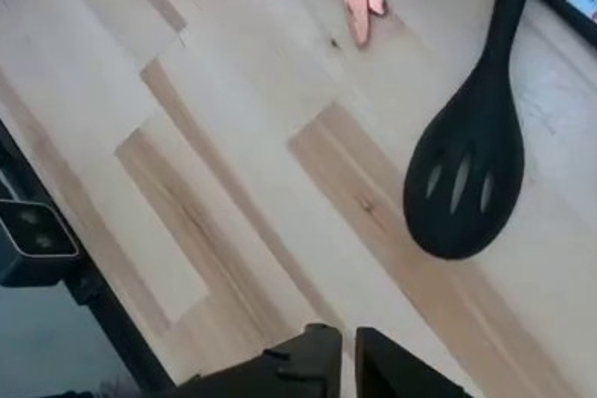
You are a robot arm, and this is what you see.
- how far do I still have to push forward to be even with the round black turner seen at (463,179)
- Roughly 14.7 cm
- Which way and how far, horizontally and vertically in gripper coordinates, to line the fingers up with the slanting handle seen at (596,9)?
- 12.5 cm right / 8.6 cm up
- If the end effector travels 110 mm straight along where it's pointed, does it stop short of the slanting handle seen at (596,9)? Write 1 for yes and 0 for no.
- 1
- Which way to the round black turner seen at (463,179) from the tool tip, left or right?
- Right
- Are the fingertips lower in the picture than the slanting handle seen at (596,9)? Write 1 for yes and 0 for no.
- 1
